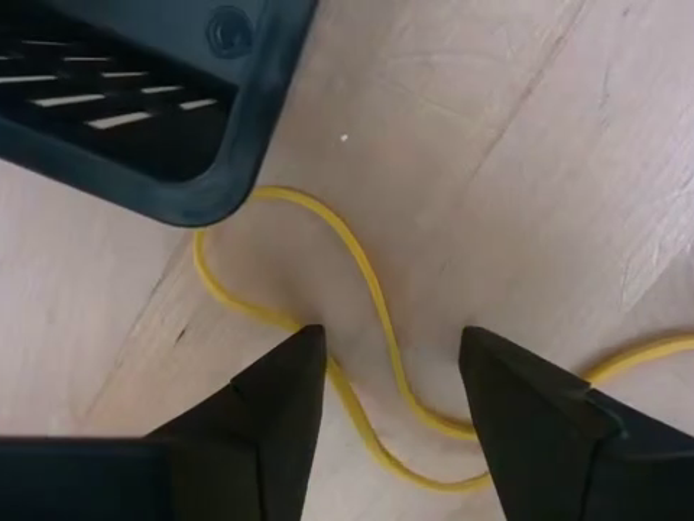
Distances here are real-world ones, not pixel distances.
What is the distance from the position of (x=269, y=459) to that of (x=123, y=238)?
67 mm

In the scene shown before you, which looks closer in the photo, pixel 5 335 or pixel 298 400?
pixel 298 400

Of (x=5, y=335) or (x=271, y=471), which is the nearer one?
(x=271, y=471)

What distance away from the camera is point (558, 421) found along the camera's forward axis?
65 millimetres

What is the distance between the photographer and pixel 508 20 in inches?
3.58

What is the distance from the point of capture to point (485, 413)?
3.61 inches

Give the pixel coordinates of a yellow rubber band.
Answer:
(375,326)

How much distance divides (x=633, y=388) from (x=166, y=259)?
11.2cm

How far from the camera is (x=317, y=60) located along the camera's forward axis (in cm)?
9.4

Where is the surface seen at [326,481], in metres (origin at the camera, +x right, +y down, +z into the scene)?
(-0.005, 0.056, 0.117)

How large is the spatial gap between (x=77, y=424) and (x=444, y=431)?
0.300ft

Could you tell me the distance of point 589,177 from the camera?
97 mm

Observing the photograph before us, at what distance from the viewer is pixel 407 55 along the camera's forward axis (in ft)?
0.306

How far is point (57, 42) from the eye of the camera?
84 millimetres

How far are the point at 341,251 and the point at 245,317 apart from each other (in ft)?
0.090

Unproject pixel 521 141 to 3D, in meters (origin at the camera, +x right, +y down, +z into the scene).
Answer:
(0.036, -0.025, 0.096)

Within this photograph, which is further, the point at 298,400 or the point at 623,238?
the point at 623,238

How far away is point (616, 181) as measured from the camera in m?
0.097
